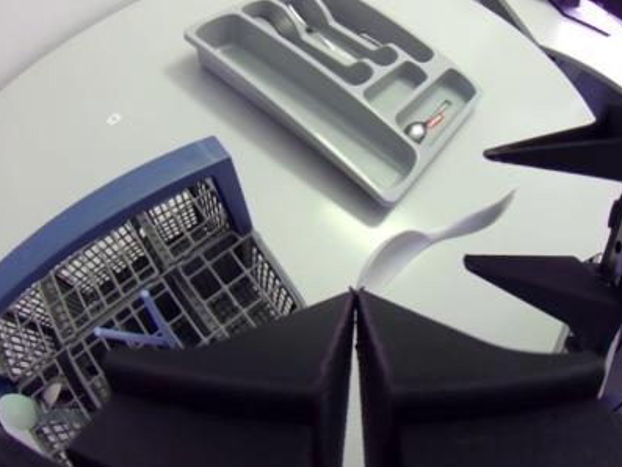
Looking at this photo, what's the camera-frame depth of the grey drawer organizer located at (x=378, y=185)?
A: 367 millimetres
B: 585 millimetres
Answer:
A
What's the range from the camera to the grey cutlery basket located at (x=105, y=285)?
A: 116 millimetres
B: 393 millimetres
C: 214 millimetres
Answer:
C
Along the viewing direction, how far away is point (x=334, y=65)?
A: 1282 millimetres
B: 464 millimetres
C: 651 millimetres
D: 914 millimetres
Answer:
B
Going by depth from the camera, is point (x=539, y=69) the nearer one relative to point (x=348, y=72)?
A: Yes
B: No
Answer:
B
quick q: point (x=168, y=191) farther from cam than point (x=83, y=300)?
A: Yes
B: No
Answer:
B
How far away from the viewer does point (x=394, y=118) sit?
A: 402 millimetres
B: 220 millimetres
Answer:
A
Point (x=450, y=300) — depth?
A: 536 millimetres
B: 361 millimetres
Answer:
B
